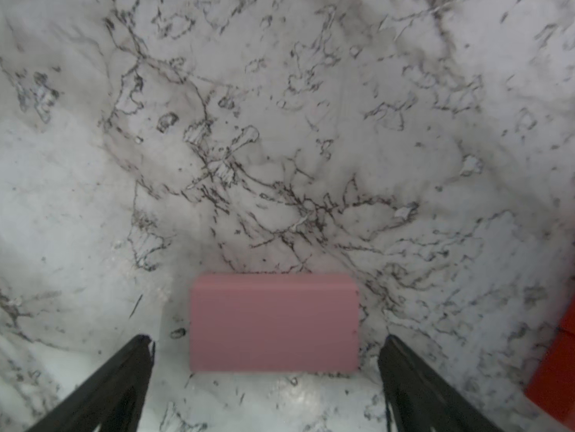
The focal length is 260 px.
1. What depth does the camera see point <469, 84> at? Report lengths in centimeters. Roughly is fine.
About 11 cm.
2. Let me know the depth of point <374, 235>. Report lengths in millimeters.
I'd say 110 mm.
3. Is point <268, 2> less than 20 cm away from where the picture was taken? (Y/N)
Y
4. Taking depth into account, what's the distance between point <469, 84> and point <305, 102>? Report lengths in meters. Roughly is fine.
Best guess: 0.07 m.
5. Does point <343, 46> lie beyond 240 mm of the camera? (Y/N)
N
